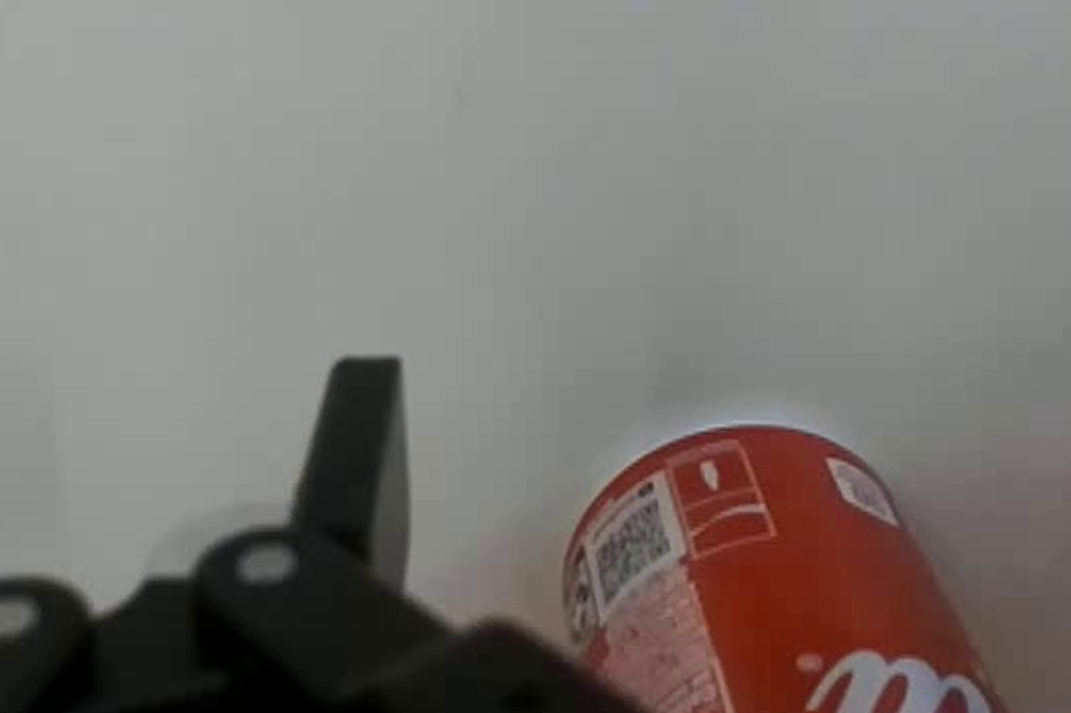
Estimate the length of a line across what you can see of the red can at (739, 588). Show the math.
Physical span ~ 5.4 cm
Edge pixels: (567, 607), (929, 568)
Apparent span = sqrt((929 - 567)**2 + (607 - 568)**2) = 364 px
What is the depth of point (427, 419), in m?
0.226
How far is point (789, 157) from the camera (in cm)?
21.3
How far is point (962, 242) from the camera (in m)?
0.221
